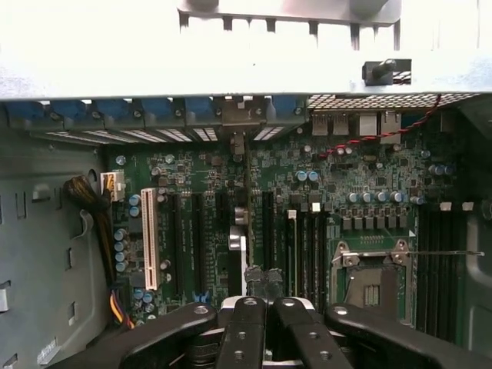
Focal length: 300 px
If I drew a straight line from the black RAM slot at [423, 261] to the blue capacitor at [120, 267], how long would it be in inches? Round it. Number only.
11
